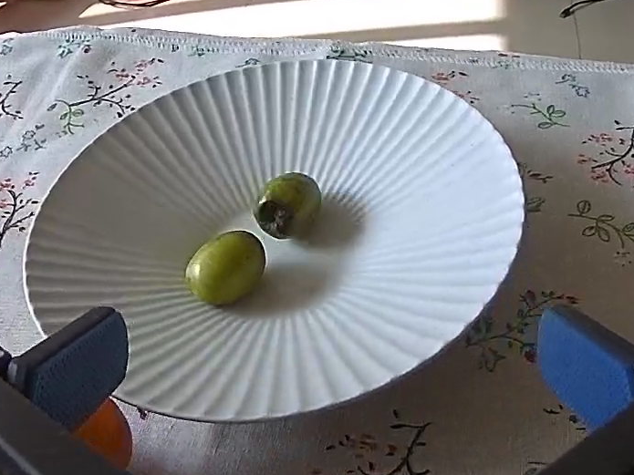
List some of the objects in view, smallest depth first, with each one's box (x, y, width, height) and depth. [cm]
orange fruit: [75, 399, 57, 71]; 18.8 cm
green olive fruit: [185, 231, 80, 74]; 27.1 cm
white fluted plate: [25, 59, 500, 362]; 28.3 cm
green olive fruit: [254, 172, 68, 68]; 29.9 cm

